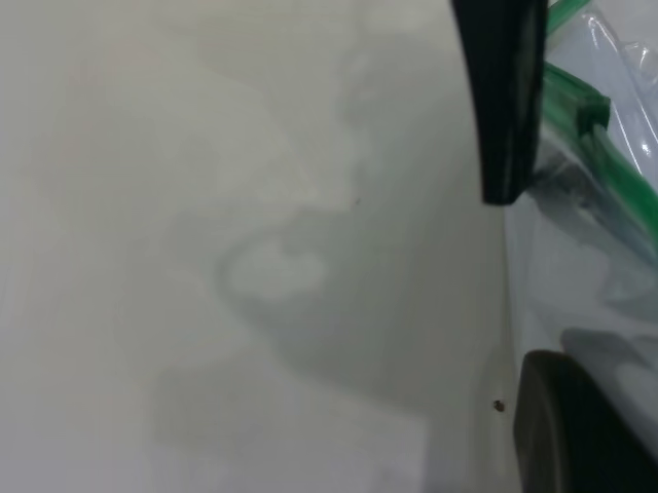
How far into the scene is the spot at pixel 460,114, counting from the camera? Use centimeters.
It's roughly 33.9 cm from the lens.
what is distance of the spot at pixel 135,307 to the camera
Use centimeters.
It's roughly 28.6 cm from the lens.
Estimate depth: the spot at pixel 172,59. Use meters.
About 0.372 m.
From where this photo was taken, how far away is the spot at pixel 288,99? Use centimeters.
Maybe 35.1 cm.
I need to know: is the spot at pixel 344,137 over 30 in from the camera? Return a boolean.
False
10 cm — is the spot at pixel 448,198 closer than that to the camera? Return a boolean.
False
